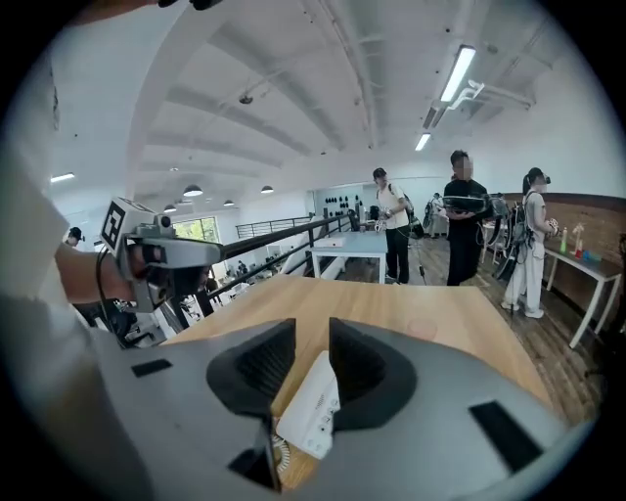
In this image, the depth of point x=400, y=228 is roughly 1.94 m.
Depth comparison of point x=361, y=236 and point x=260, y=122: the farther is point x=260, y=122.
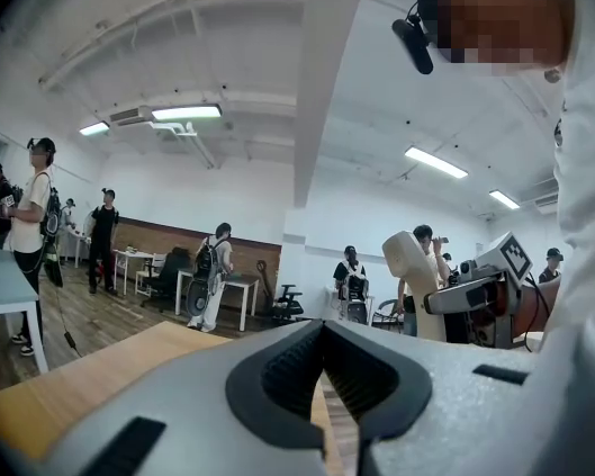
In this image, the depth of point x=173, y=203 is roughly 3.19 m.
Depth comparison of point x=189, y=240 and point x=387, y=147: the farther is point x=189, y=240.
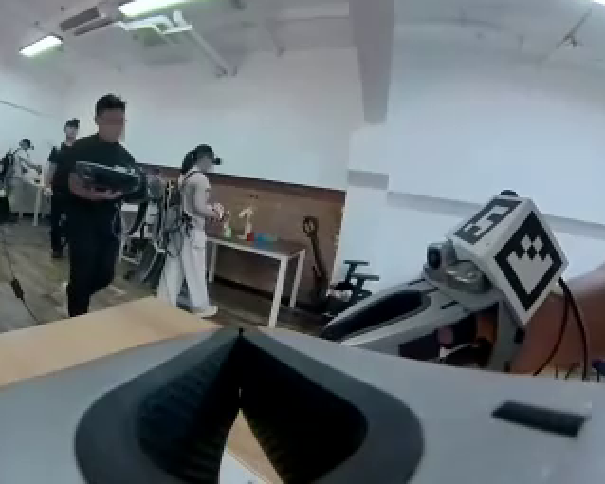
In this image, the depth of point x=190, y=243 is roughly 2.32 m.
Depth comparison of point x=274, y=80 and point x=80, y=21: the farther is point x=274, y=80.
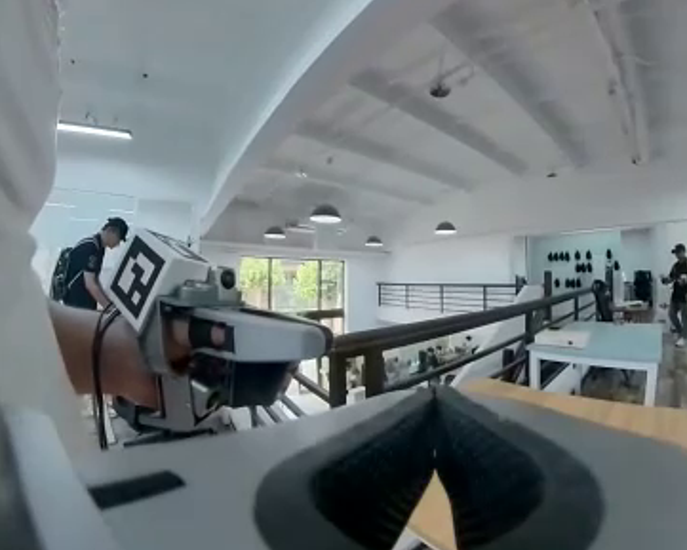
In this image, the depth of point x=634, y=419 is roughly 0.52 m.
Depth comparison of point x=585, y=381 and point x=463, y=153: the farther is point x=463, y=153.
